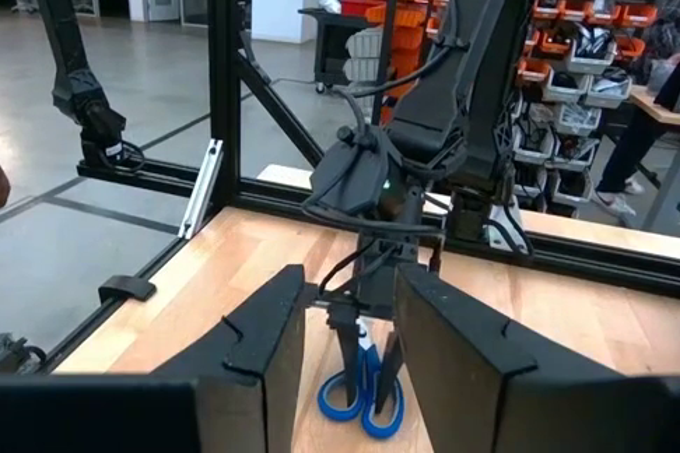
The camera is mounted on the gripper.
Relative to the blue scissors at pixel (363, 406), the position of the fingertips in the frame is higher.
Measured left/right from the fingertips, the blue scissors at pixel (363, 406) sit 4 cm right.
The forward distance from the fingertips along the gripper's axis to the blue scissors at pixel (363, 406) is 21 cm.
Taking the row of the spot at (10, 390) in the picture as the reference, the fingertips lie above it.
